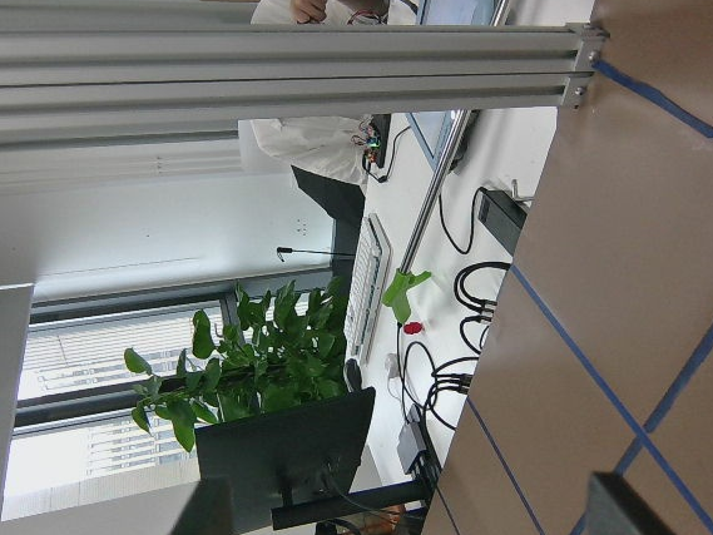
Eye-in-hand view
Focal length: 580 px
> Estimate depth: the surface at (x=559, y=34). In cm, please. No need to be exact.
47 centimetres
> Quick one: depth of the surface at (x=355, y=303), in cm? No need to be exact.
148 centimetres
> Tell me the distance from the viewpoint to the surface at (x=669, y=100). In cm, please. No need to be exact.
43 centimetres
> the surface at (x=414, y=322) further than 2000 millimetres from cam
no
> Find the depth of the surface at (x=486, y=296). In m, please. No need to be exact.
0.86 metres
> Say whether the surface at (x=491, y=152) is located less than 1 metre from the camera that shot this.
yes
